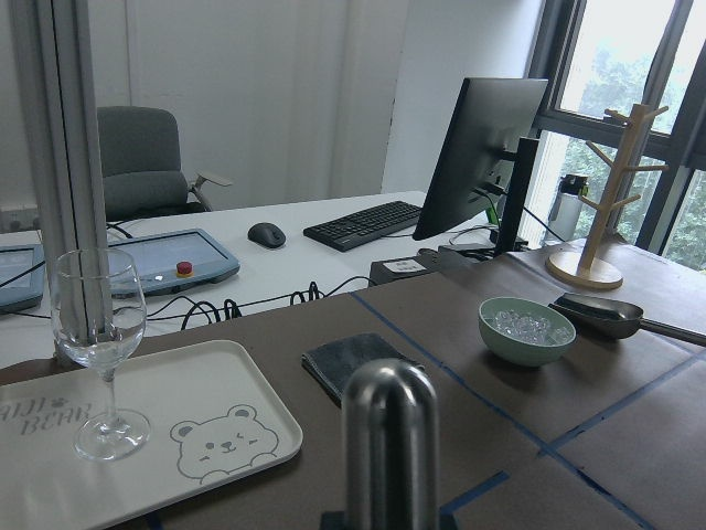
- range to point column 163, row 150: 82.0 in
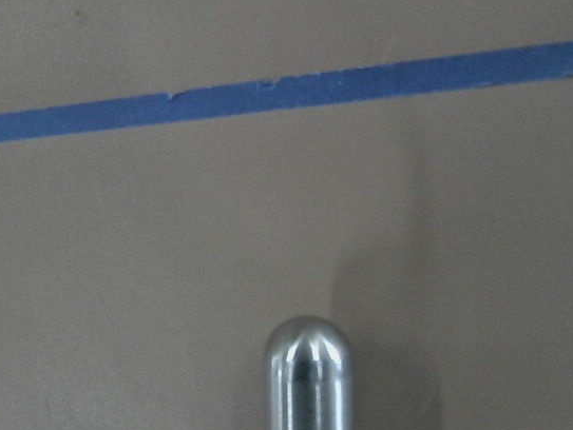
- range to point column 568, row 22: 5.5 in
